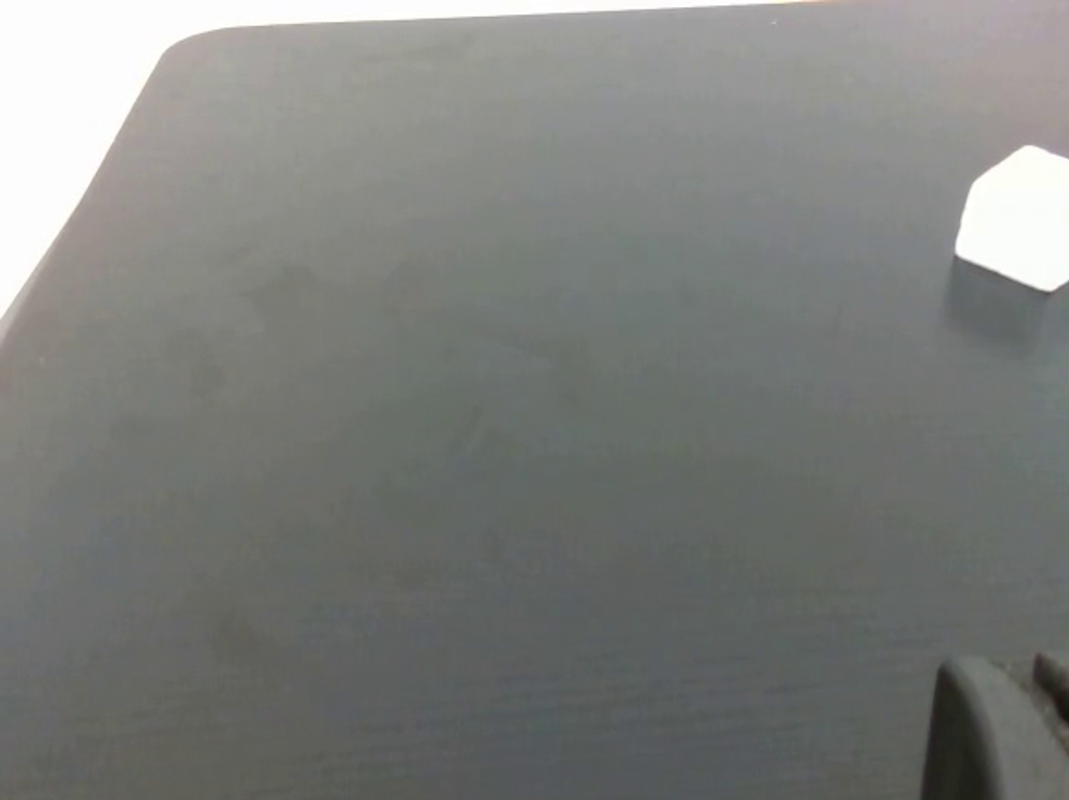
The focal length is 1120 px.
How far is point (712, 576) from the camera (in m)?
0.266
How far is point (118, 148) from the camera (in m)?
0.448
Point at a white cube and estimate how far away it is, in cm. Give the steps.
Location: (1040, 212)
Endpoints: (1016, 280), (1059, 156)
Apparent size = sqrt((1059 - 1016)**2 + (280 - 156)**2) = 131 px
Actual size ~ 4.3 cm
Depth = focal length * actual size / apparent size = 1120 * 4.3 / 131 = 36.8 cm
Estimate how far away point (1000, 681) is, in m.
0.105
